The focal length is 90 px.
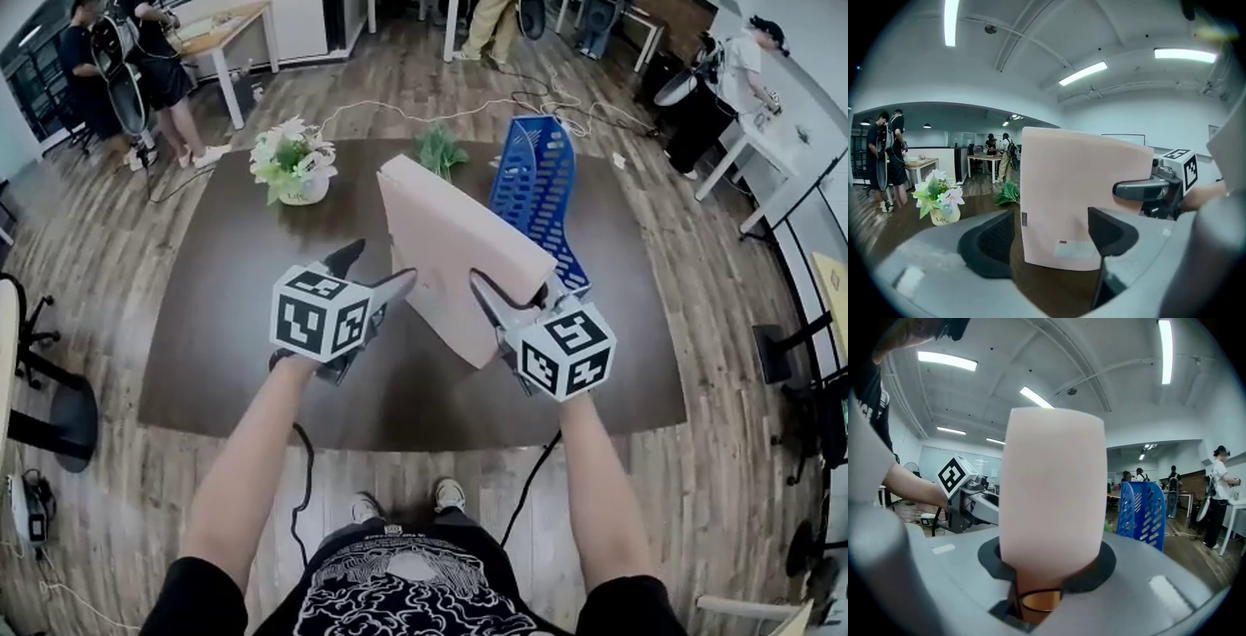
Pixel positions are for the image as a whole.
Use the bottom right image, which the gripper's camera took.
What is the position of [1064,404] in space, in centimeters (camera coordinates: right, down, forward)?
(45.6, -221.0, 247.9)

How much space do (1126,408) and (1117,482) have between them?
4.488 meters

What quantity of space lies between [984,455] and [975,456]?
1.452 feet

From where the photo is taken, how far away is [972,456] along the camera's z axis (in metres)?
3.781

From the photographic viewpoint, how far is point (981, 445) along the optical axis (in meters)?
4.084

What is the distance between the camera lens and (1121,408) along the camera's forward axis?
1.969m

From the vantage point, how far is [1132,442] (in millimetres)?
1867

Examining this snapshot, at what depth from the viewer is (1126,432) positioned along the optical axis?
6.387ft

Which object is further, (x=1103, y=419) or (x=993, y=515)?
(x=1103, y=419)

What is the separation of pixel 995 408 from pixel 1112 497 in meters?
5.561

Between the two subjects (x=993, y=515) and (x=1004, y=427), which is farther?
(x=1004, y=427)

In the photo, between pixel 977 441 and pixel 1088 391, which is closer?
pixel 1088 391

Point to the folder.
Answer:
(1054,498)

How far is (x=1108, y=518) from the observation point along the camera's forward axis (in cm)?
233.3

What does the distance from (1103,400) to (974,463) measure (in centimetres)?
564.6

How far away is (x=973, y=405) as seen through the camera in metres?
2.276

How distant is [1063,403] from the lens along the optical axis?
2.460 m

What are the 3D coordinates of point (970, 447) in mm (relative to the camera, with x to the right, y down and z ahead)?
(-3799, -1351, 3673)

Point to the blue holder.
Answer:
(1143, 511)
